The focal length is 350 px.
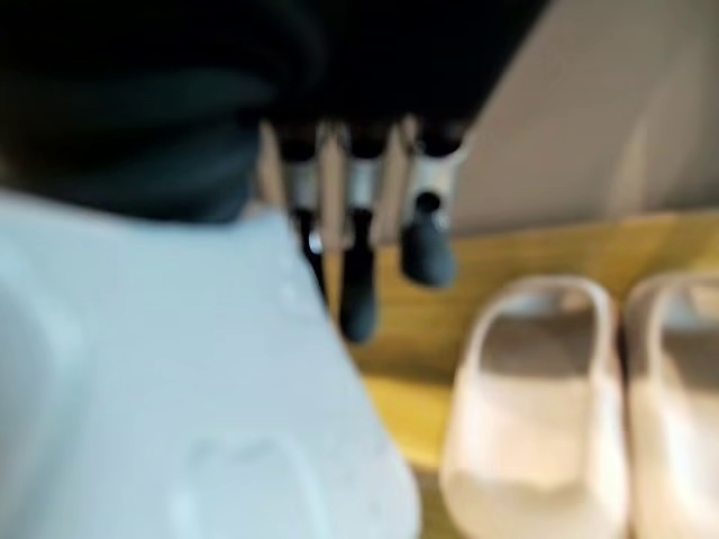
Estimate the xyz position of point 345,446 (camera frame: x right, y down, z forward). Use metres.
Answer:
(0.001, 0.040, 0.089)

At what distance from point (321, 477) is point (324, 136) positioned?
0.272 ft

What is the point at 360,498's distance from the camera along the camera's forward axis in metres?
0.095

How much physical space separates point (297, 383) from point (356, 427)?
0.022 m

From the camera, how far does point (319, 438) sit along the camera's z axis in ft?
0.279

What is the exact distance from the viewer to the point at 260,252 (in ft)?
0.263

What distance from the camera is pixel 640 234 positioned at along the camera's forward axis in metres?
0.301

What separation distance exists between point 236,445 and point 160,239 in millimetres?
45

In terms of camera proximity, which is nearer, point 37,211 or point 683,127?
point 37,211

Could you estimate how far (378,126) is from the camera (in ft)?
0.281

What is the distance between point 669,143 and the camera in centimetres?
31.0

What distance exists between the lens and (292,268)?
0.086 meters

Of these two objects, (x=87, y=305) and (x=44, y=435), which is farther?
(x=87, y=305)

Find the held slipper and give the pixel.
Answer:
[537,432]

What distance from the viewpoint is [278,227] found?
87 millimetres

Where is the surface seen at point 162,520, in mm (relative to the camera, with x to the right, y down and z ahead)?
(-36, 46, 71)

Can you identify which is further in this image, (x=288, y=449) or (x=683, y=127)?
(x=683, y=127)

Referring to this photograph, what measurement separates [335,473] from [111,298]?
0.078 meters
